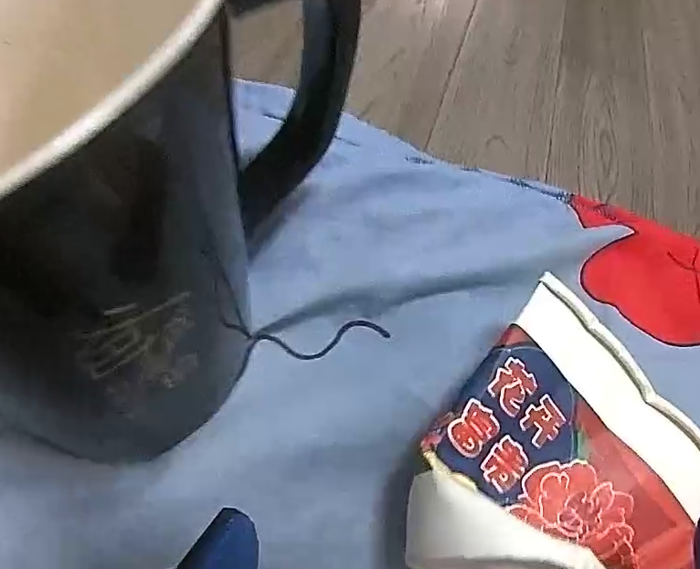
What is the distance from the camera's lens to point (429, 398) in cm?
15.3

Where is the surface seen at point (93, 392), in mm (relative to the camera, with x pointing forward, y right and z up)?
(95, -48, -18)

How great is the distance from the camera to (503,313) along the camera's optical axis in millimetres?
163

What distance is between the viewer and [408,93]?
0.565m

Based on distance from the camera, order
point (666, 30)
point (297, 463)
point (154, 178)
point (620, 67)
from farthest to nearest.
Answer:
point (666, 30), point (620, 67), point (297, 463), point (154, 178)

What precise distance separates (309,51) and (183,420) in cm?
9.4

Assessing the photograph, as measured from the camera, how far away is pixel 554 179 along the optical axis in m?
0.521

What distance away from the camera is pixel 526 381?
128mm

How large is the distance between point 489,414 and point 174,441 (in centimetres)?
8.2

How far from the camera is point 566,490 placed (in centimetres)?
12.1

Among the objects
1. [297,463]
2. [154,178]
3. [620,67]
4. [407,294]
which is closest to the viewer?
[154,178]

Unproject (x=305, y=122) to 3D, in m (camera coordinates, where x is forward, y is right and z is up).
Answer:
(0.148, -0.013, 0.044)

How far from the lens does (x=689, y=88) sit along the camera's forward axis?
0.634 metres

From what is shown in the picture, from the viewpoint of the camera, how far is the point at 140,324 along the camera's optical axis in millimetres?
89

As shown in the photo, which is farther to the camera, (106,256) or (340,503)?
(340,503)

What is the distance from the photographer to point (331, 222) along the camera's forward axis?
0.558 feet

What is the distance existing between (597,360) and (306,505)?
0.085 m

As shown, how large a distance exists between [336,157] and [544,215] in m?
0.071

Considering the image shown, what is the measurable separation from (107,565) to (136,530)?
0.53 inches

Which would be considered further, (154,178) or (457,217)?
(457,217)

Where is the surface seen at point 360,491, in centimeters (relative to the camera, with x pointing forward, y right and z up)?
(14.2, 0.2, -5.4)

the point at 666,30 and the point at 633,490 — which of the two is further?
the point at 666,30
